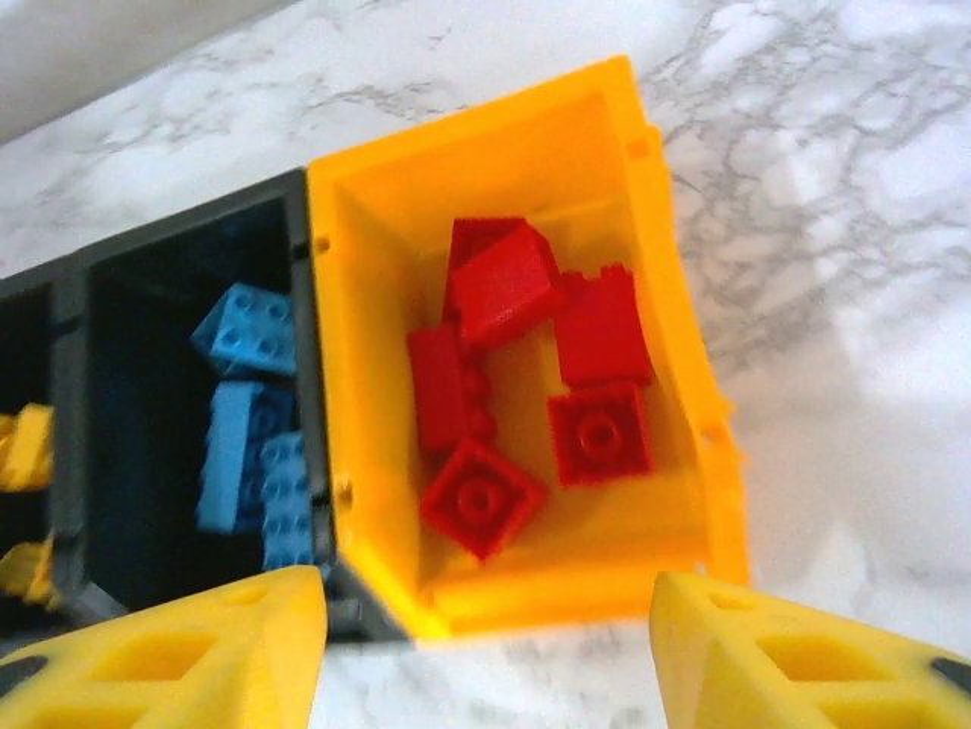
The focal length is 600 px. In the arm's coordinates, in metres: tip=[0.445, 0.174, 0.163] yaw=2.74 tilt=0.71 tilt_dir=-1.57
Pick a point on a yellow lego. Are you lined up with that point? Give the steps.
Yellow lego: at (25, 471)
Going straight down, the gripper lands at: (608, 542)
Gap right in the picture ≈ -0.271 m
Gap up in the picture ≈ 0.026 m
Picture right, in the arm's axes = (cos(yaw), sin(yaw)) = (cos(2.74), sin(2.74)) = (-0.920, 0.391)
Picture up, in the arm's axes = (-sin(yaw), cos(yaw)) = (-0.391, -0.920)
Move = gap right · picture right + gap up · picture up = -0.271 · (-0.920, 0.391) + 0.026 · (-0.391, -0.920) = (0.239, -0.130) m
New position = tip + move = (0.445, 0.174) + (0.239, -0.130) = (0.684, 0.044) m
Length of the move = √(0.239² + (-0.130)²) = 0.272 m
Lined up (within 0.02 m)? 0.272 ≥ 0.02, so no
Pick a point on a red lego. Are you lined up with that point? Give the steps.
Red lego: at (480, 500)
Going straight down, the gripper lands at: (608, 542)
Gap right in the picture ≈ -0.043 m
Gap up in the picture ≈ 0.014 m
Picture right, in the arm's axes = (cos(yaw), sin(yaw)) = (cos(2.74), sin(2.74)) = (-0.920, 0.391)
Picture up, in the arm's axes = (-sin(yaw), cos(yaw)) = (-0.391, -0.920)
Move = gap right · picture right + gap up · picture up = -0.043 · (-0.920, 0.391) + 0.014 · (-0.391, -0.920) = (0.034, -0.030) m
New position = tip + move = (0.445, 0.174) + (0.034, -0.030) = (0.479, 0.144) m
Length of the move = √(0.034² + (-0.030)²) = 0.045 m
Lined up (within 0.02 m)? 0.045 ≥ 0.02, so no
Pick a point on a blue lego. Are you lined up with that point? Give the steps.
Blue lego: at (245, 334)
Going straight down, the gripper lands at: (608, 542)
Gap right in the picture ≈ -0.151 m
Gap up in the picture ≈ 0.085 m
Picture right, in the arm's axes = (cos(yaw), sin(yaw)) = (cos(2.74), sin(2.74)) = (-0.920, 0.391)
Picture up, in the arm's axes = (-sin(yaw), cos(yaw)) = (-0.391, -0.920)
Move = gap right · picture right + gap up · picture up = -0.151 · (-0.920, 0.391) + 0.085 · (-0.391, -0.920) = (0.106, -0.137) m
New position = tip + move = (0.445, 0.174) + (0.106, -0.137) = (0.551, 0.037) m
Length of the move = √(0.106² + (-0.137)²) = 0.173 m
Lined up (within 0.02 m)? 0.173 ≥ 0.02, so no
